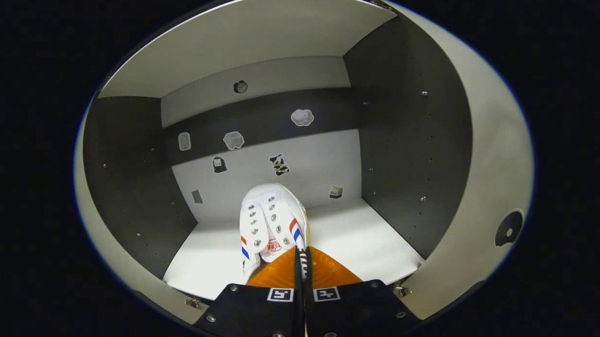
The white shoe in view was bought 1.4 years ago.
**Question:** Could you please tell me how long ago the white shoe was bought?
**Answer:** The white shoe was bought 1.4 years ago.

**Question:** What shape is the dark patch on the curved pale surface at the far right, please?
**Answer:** Roughly oval

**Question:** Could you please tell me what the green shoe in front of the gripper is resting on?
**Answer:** The shoe is actually mostly white, and it is resting on a white surface.

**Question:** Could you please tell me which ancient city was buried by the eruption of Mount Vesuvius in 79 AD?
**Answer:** Pompeii was buried by that eruption, along with nearby towns such as Herculaneum.

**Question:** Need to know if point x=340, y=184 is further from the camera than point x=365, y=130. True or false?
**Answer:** true

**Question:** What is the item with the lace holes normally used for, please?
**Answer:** Wearing on a foot

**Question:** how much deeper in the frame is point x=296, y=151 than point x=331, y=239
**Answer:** 10.0 cm

